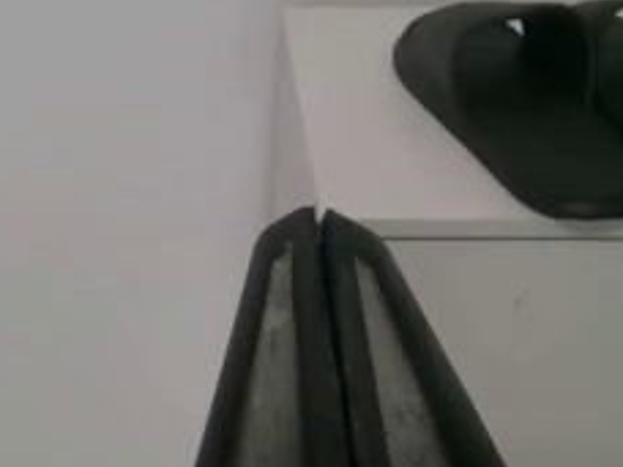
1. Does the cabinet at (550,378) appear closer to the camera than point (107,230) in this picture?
Yes.
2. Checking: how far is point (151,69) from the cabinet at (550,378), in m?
0.348 m
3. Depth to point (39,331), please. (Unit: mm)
It's 718 mm away.
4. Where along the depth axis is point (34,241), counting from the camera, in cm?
About 67.5 cm.
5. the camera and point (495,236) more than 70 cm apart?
No.
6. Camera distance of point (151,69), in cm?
Looks like 61.7 cm.
